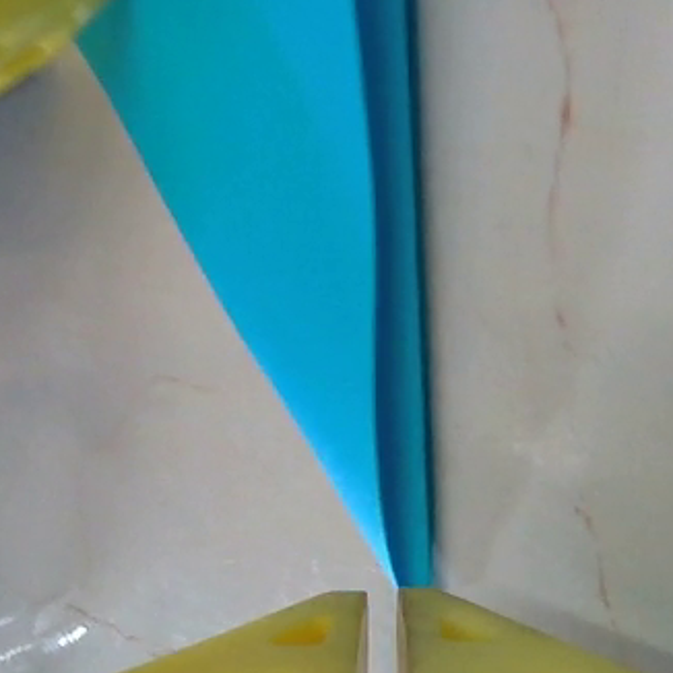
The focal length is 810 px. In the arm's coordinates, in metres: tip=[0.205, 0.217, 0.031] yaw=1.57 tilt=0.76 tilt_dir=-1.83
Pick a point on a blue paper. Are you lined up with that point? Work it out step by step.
Blue paper: pixel (248, 52)
Going straight down, the gripper lands at: (497, 555)
Error right in the image ~ -0.046 m
Error up in the image ~ 0.066 m
Image right, in the arm's axes = (cos(yaw), sin(yaw)) = (cos(1.57), sin(1.57)) = (0.001, 1.000)
Image up, in the arm's axes = (-sin(yaw), cos(yaw)) = (-1.000, 0.001)
Move = error right * image right + error up * image up = -0.046 * (0.001, 1.000) + 0.066 * (-1.000, 0.001) = (-0.066, -0.046) m
New position = tip + move = (0.205, 0.217) + (-0.066, -0.046) = (0.139, 0.171) m
Length of the move = sqrt((-0.066)**2 + (-0.046)**2) = 0.080 m
Lined up (within 0.02 m)? 0.080 >= 0.02, so no
